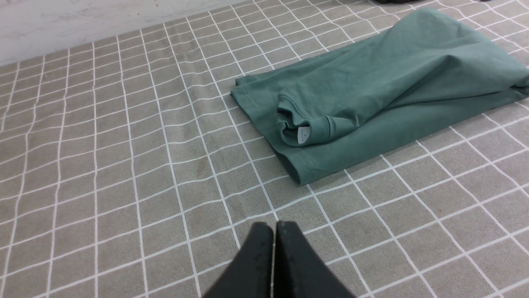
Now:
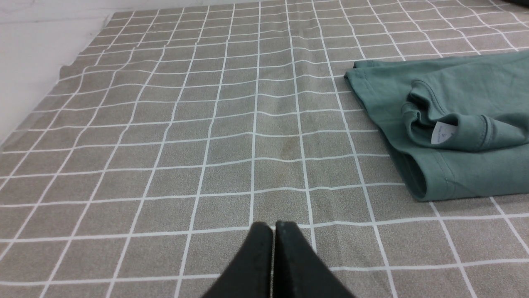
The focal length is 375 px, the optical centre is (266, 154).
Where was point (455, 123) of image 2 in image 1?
[309, 126]
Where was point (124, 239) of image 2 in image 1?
[93, 279]
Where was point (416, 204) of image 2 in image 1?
[298, 188]
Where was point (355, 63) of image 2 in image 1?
[236, 80]
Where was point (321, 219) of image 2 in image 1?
[237, 219]
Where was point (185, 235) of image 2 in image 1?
[140, 262]
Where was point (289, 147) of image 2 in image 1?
[201, 168]
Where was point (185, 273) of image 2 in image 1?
[149, 289]
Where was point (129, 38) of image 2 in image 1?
[25, 94]
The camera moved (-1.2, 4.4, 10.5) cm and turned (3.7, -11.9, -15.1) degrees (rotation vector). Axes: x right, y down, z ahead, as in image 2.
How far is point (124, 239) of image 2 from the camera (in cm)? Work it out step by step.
Match in image 1: (93, 279)
Lens distortion: small
Corrected for the turn = (93, 279) rotated by (-3.7, 11.9, 15.1) degrees = (150, 258)
Shift in x = 150 - 124 = 26 px
Pixels from centre = 150 - 266 = -116 px
Depth = (focal length * move right - pixels from centre * move ahead) / shift = (375 * (-1.2) - (-116) * 10.5) / 26 = (-450 - (-1218)) / 26 = 768 / 26 = 29.5 cm
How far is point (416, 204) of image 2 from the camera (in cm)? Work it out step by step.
Match in image 1: (298, 188)
Lens distortion: small
Corrected for the turn = (298, 188) rotated by (-3.7, 11.9, 15.1) degrees = (365, 232)
Shift in x = 365 - 416 = -51 px
Pixels from centre = 365 - 266 = 99 px
Depth = (focal length * move right - pixels from centre * move ahead) / shift = (375 * (-1.2) - 99 * 10.5) / (-51) = (-450 - 1039.5) / (-51) = -1489.5 / (-51) = 29.2 cm
